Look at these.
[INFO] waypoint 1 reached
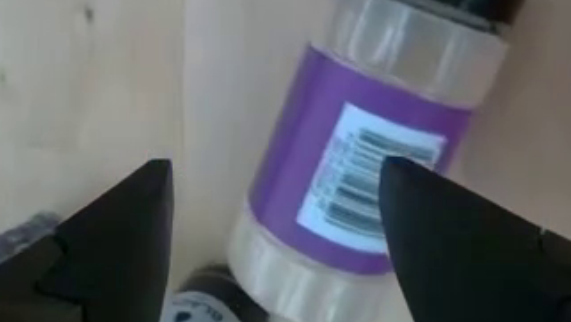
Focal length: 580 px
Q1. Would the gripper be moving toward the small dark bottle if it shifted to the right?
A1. No

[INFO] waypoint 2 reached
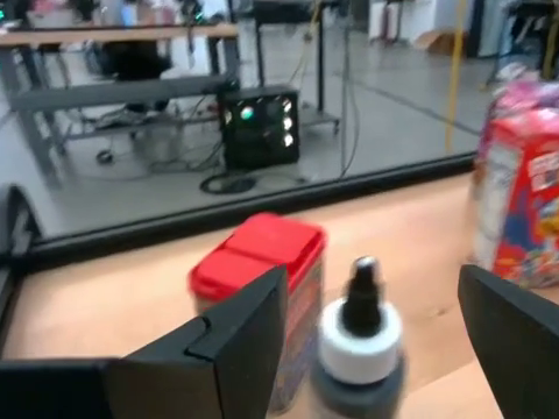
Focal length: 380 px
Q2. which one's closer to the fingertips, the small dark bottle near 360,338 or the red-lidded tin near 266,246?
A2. The small dark bottle

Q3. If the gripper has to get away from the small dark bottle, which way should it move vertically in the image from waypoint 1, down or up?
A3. Up

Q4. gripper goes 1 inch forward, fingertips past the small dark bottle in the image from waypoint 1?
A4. No

